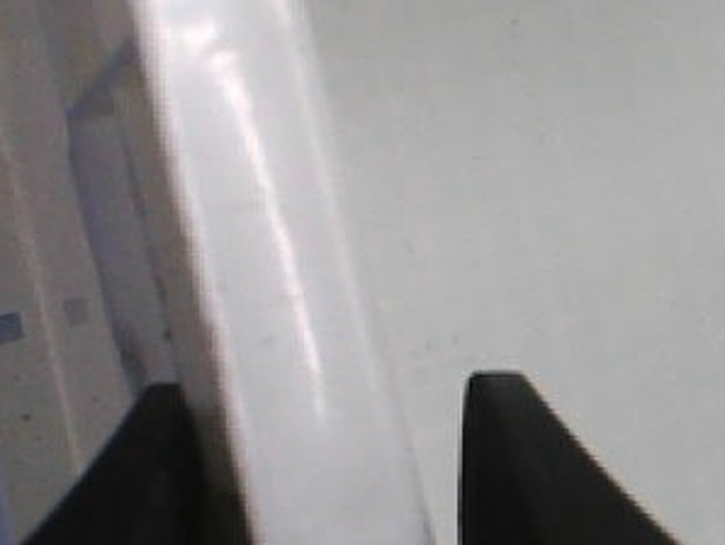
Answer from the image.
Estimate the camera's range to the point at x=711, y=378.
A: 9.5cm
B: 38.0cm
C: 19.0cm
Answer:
B
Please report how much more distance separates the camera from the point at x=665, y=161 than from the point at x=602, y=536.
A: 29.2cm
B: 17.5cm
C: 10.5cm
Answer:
A
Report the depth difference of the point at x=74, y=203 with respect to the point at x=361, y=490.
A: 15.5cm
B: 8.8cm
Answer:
B
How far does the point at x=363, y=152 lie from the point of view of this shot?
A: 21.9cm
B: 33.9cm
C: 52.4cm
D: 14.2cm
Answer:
B
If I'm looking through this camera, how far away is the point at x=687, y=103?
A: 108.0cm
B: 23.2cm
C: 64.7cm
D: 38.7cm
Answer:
D
